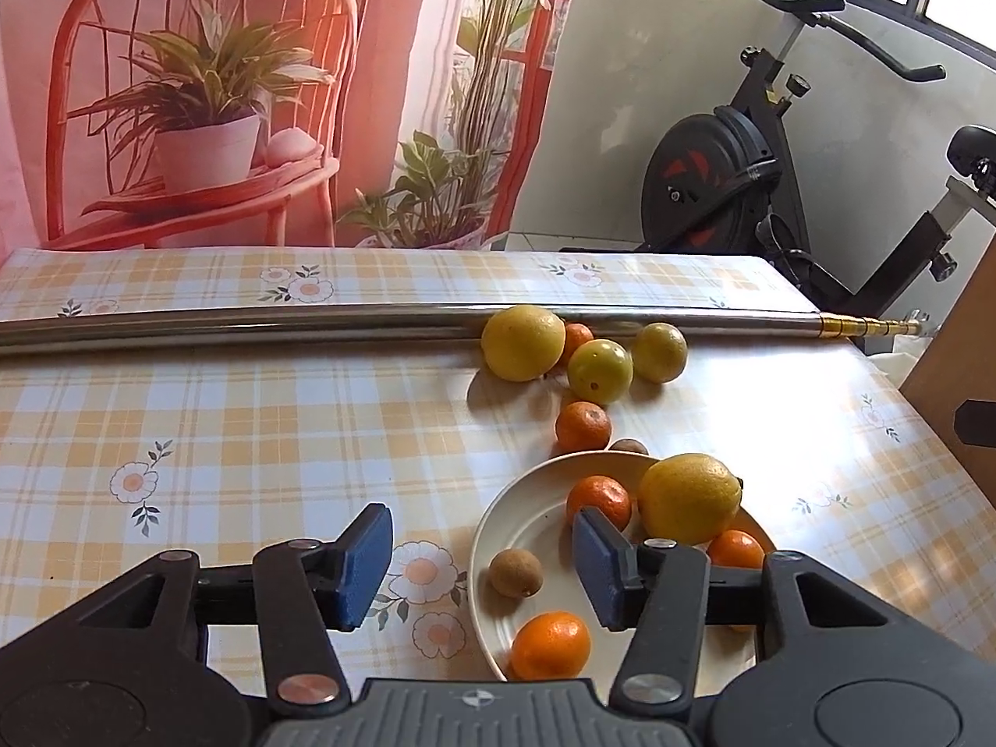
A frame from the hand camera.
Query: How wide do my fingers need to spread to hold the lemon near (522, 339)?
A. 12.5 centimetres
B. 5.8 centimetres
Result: B
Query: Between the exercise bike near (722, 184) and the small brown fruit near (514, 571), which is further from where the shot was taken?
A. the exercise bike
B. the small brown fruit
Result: A
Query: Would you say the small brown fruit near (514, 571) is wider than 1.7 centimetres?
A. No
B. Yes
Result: B
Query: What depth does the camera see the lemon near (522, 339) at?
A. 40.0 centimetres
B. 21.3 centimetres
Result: A
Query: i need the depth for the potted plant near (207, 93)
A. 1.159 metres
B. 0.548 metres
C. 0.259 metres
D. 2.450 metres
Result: B
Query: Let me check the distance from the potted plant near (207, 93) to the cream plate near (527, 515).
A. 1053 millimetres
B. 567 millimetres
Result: B
